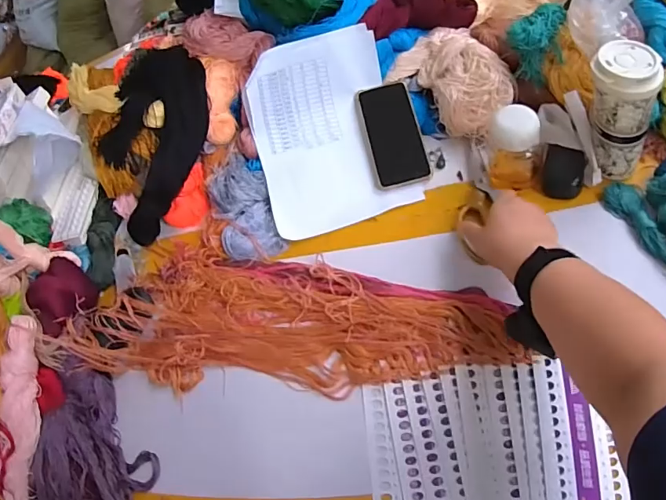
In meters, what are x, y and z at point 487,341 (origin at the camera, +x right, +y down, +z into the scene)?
(0.165, 0.103, 0.504)

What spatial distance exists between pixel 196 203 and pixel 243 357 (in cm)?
28.3

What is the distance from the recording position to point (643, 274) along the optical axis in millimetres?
494

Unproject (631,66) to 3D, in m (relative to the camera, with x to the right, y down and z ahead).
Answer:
(0.325, -0.198, 0.431)

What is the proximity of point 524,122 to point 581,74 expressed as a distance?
0.138 meters

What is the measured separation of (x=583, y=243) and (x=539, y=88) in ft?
0.781

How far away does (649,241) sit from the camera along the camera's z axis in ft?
1.654

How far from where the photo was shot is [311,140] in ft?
2.350

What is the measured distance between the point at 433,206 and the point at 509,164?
0.118 metres

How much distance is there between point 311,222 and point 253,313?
5.91 inches

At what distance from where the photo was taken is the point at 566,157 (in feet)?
1.968

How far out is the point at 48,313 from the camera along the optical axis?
2.076 ft

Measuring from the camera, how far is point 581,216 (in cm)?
56.3

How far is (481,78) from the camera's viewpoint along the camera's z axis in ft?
2.051

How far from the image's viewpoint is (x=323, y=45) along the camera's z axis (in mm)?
672

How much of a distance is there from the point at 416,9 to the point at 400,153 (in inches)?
9.30

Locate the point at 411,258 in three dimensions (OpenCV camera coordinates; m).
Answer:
(0.098, 0.012, 0.600)

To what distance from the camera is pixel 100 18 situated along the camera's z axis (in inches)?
87.77
